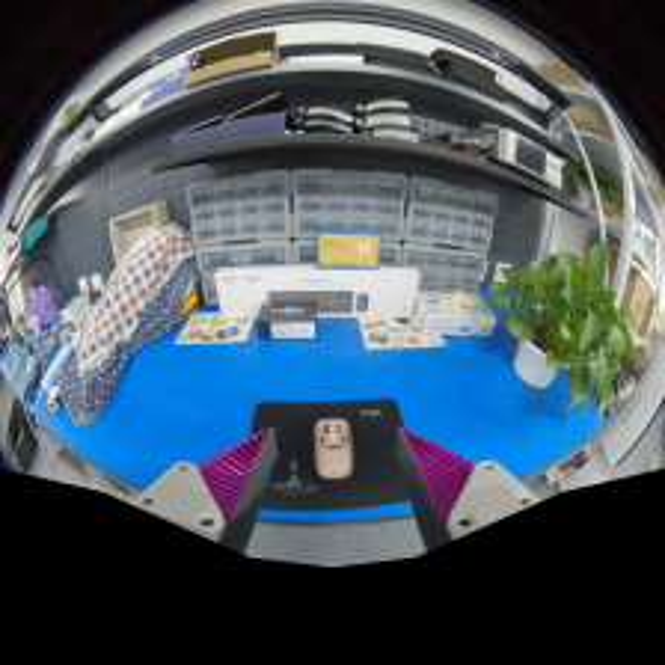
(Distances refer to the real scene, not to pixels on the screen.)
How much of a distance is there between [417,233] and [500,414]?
0.496 m

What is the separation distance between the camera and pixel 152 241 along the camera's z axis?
58.3 cm

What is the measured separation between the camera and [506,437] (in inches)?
14.86

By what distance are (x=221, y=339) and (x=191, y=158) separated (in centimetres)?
44.8

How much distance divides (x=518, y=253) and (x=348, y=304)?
755 mm

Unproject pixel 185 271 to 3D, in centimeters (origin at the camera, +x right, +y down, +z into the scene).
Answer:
(-42.6, -17.3, 65.0)

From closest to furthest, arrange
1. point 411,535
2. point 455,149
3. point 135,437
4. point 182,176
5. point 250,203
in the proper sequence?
1. point 135,437
2. point 455,149
3. point 250,203
4. point 182,176
5. point 411,535

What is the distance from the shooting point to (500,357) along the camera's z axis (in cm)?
57.5

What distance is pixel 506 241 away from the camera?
2.584ft

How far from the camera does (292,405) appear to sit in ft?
1.506

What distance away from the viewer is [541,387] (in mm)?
468

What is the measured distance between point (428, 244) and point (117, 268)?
0.933 metres

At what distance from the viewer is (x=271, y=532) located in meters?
0.852

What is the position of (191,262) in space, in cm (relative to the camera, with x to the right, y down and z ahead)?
(-41.6, -20.3, 66.4)

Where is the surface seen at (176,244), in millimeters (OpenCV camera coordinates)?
(-472, -262, 648)

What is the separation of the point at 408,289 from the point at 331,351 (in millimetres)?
266

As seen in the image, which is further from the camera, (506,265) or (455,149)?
(506,265)

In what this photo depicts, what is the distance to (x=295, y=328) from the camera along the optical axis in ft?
2.004

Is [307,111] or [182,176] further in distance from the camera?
[182,176]

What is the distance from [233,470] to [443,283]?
774 millimetres

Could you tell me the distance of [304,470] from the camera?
1.149 ft

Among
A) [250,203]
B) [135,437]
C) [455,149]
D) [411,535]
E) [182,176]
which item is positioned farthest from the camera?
[411,535]

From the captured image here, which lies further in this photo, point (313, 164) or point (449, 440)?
point (313, 164)
